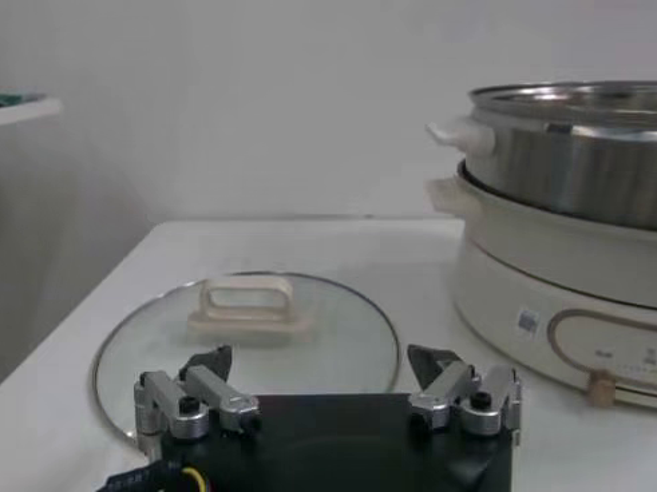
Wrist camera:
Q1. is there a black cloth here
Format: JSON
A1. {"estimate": false}

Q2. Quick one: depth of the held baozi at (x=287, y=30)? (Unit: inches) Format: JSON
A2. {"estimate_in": null}

